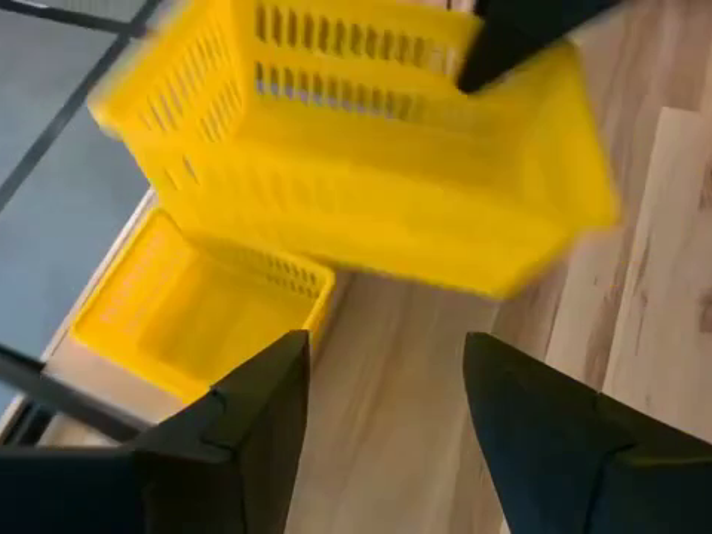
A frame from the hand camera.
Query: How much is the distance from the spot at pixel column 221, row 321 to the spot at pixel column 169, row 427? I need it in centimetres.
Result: About 33.1 centimetres, straight-line.
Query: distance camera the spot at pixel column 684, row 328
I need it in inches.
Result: It's 14.6 inches away.
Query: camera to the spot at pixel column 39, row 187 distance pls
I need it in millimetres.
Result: The depth is 1641 millimetres.
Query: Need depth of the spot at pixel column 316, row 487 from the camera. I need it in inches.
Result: It's 14.0 inches away.
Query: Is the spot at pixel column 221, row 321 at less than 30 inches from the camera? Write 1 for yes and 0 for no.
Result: 1
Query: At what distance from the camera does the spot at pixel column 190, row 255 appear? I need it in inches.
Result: 15.5 inches or so.
